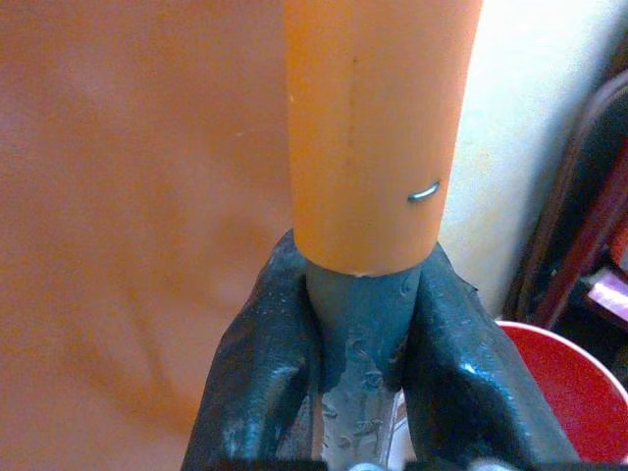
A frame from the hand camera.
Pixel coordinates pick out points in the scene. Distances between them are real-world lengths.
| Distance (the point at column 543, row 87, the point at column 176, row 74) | 0.531m |
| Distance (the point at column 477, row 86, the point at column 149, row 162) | 0.378m |
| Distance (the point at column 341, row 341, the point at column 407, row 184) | 0.030m |
